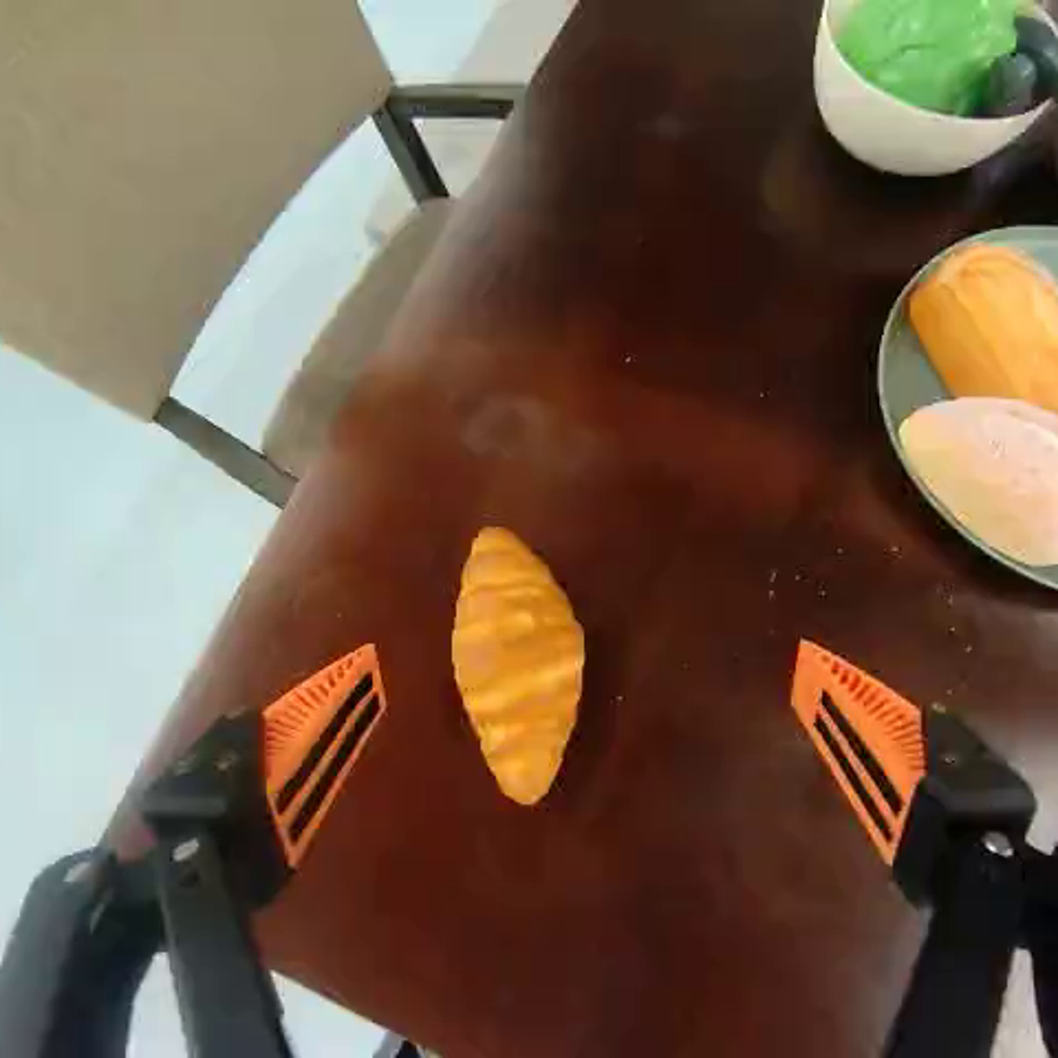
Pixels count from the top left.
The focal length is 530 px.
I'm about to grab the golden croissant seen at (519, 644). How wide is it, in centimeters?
Around 6.5 centimeters, I'd say.

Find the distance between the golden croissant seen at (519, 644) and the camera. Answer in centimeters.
Around 26.2 centimeters.

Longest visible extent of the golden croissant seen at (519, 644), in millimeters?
It's about 134 millimeters long.

